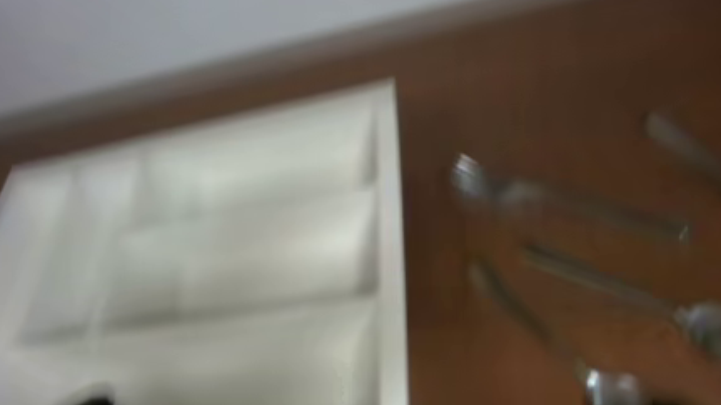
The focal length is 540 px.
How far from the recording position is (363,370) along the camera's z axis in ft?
1.322

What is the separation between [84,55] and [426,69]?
451mm

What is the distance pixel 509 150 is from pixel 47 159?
0.595m

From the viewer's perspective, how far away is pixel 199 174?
568 mm

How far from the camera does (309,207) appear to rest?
0.461 m

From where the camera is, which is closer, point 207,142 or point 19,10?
point 207,142

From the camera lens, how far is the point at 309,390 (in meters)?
0.405

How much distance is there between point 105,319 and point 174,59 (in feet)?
1.236

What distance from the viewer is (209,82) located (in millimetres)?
720

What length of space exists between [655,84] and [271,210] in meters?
0.367

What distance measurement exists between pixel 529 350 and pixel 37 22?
690 mm

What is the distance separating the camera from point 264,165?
1.825 feet

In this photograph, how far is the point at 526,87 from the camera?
536 millimetres

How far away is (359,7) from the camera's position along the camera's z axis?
0.656 meters

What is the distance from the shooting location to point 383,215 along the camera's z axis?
0.428 m

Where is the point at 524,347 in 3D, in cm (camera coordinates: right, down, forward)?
(11.7, 10.3, 37.5)

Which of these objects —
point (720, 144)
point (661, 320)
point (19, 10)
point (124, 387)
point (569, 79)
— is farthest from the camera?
point (19, 10)

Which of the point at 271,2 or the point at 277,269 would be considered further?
the point at 271,2

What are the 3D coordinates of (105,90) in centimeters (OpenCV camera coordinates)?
(-35.1, -15.4, 76.7)

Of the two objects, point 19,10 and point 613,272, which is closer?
point 613,272

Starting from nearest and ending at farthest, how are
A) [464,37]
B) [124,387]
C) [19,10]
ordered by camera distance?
[124,387]
[464,37]
[19,10]

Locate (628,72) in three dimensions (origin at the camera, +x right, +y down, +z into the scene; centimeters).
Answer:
(25.5, -12.3, 50.7)

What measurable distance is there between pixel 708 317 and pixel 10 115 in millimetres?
897
